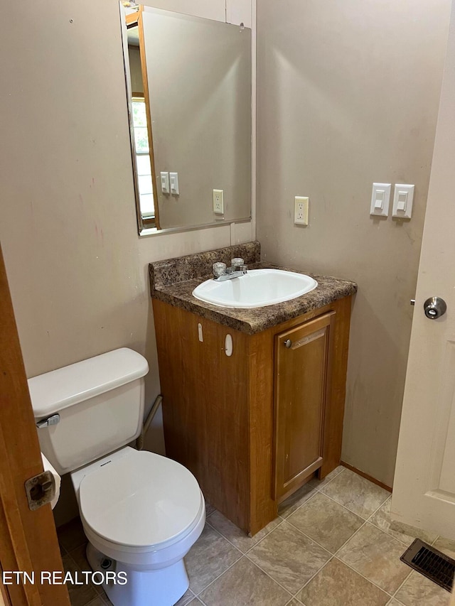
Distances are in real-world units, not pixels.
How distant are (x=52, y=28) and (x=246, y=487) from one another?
1.64 meters

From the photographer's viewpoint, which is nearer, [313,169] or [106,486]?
[106,486]

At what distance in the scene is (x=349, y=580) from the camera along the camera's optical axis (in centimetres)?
153

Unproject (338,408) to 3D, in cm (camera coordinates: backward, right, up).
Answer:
(-192, 48, -45)

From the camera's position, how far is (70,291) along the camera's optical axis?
157 cm

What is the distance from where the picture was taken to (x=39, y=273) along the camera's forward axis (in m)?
1.49

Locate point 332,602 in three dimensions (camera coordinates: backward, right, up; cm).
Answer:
(-145, 34, -97)

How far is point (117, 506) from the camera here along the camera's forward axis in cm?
138

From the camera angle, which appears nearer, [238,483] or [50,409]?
[50,409]

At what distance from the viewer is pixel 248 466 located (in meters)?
1.59

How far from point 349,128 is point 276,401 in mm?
1020

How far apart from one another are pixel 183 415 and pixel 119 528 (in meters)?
0.60

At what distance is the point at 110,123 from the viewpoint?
1537 millimetres

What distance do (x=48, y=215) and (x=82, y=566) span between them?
124cm

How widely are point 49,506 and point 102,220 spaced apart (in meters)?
1.13

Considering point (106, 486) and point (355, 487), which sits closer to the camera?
point (106, 486)

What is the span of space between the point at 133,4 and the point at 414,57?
94cm

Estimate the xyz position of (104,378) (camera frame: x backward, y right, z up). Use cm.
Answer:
(-152, -42, -26)

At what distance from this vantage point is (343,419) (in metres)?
1.97

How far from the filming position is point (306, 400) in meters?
1.73

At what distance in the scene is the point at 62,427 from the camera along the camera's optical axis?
144 centimetres
